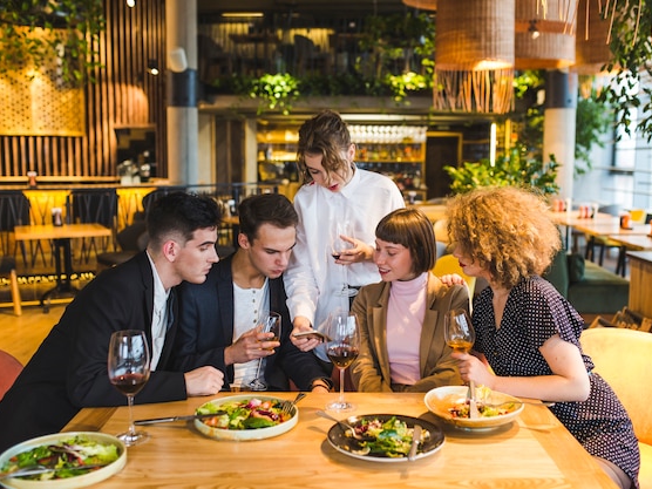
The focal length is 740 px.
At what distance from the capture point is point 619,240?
6945 millimetres

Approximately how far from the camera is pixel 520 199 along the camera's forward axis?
250 centimetres

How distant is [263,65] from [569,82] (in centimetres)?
541

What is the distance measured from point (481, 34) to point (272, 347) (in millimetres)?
3108

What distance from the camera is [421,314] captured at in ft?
9.41

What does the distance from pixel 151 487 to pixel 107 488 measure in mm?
100

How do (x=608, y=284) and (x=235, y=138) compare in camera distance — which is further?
(x=235, y=138)

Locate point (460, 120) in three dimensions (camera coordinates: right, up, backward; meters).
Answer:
(2.53, 2.35, -13.99)

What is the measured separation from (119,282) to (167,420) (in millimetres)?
537

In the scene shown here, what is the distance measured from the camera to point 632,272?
5.26 meters

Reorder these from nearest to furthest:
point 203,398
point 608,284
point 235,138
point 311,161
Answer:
1. point 203,398
2. point 311,161
3. point 608,284
4. point 235,138

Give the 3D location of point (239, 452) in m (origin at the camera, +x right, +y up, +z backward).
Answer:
(-0.22, -0.54, -1.92)

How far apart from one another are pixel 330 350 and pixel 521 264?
70cm

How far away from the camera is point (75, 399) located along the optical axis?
7.39 feet

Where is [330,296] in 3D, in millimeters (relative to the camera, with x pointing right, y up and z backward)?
(18, -226, -3260)

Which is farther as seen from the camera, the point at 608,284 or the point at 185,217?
the point at 608,284

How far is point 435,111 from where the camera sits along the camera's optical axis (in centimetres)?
1295

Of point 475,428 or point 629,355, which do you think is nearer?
point 475,428

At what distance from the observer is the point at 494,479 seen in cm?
177

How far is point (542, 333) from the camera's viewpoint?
231 centimetres

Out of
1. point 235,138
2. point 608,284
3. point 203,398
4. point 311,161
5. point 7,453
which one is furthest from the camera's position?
point 235,138

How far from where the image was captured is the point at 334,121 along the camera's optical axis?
3121 mm

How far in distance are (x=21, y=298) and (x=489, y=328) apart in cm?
759
